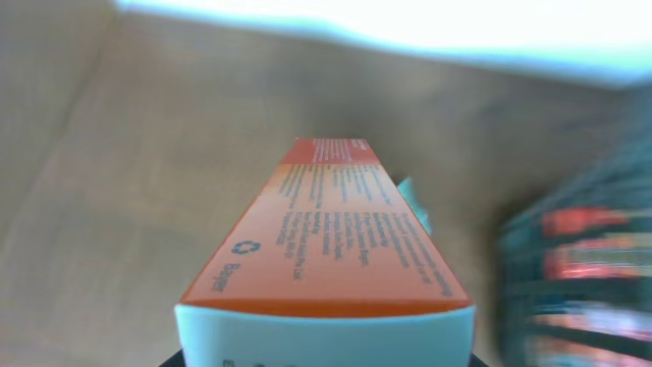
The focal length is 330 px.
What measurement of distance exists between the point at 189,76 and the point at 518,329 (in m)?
0.547

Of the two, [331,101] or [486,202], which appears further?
[331,101]

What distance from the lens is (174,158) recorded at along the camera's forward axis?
464 millimetres

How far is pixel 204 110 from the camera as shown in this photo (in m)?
0.486

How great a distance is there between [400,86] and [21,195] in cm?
55.4

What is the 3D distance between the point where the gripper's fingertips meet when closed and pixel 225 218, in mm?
368

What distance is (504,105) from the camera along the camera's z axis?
484mm

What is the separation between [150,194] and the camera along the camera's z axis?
1.470 ft

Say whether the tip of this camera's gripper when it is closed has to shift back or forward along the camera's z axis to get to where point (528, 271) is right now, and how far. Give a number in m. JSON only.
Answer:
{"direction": "forward", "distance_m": 0.258}

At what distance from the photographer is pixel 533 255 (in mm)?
350

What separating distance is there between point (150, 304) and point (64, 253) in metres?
0.137

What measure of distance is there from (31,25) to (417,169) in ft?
1.808

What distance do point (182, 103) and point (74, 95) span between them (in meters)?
0.167

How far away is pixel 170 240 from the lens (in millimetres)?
429

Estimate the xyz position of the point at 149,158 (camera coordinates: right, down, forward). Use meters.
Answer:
(-0.253, -0.037, 0.464)

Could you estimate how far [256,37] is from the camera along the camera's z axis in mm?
525

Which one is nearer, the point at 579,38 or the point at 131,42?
the point at 579,38

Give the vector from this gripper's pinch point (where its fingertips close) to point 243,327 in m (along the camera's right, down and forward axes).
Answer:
(-0.013, -0.010, -0.040)

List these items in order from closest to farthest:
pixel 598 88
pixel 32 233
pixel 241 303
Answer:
pixel 241 303, pixel 32 233, pixel 598 88

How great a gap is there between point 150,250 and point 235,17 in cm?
38.2

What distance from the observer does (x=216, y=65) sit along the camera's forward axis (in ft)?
1.671

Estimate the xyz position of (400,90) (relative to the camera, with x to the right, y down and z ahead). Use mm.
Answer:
(108, -141, 494)

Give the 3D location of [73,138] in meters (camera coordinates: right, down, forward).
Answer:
(-0.369, -0.067, 0.473)

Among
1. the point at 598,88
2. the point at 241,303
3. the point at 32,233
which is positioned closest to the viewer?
the point at 241,303

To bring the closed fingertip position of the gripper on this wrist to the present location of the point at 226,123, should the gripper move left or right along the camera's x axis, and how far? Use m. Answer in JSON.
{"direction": "left", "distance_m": 0.147}

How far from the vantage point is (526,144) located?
46.6cm
